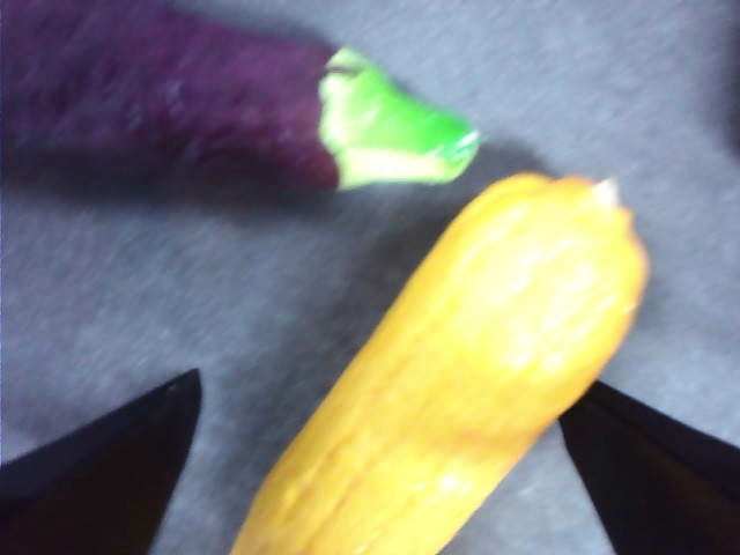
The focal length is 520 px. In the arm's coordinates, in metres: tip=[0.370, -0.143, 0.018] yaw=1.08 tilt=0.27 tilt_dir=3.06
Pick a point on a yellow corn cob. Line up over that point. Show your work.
Yellow corn cob: at (461, 393)
Spot straight below the gripper: (378, 384)
Gap right in the picture ≈ 0.019 m
Gap up in the picture ≈ 0.008 m
Picture right, in the arm's axes = (cos(yaw), sin(yaw)) = (cos(1.08), sin(1.08)) = (0.471, 0.882)
Picture up, in the arm's axes = (-sin(yaw), cos(yaw)) = (-0.882, 0.471)
Move = gap right × picture right + gap up × picture up = 0.019 × (0.471, 0.882) + 0.008 × (-0.882, 0.471) = (0.002, 0.021) m
Goal = tip + move = (0.370, -0.143) + (0.002, 0.021) = (0.372, -0.122) m
Length of the move = √(0.002² + 0.021²) = 0.021 m
Already lined up (within 0.02 m)? 0.021 ≥ 0.02, so no
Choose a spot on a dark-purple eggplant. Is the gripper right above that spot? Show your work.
Dark-purple eggplant: at (150, 104)
Spot straight below the gripper: (378, 384)
Gap right in the picture ≈ -0.042 m
Gap up in the picture ≈ 0.065 m
Picture right, in the arm's axes = (cos(yaw), sin(yaw)) = (cos(1.08), sin(1.08)) = (0.471, 0.882)
Picture up, in the arm's axes = (-sin(yaw), cos(yaw)) = (-0.882, 0.471)
Move = gap right × picture right + gap up × picture up = -0.042 × (0.471, 0.882) + 0.065 × (-0.882, 0.471) = (-0.077, -0.006) m
Goal = tip + move = (0.370, -0.143) + (-0.077, -0.006) = (0.293, -0.149) m
Length of the move = √((-0.077)² + (-0.006)²) = 0.077 m
Lined up (within 0.02 m)? 0.077 ≥ 0.02, so no
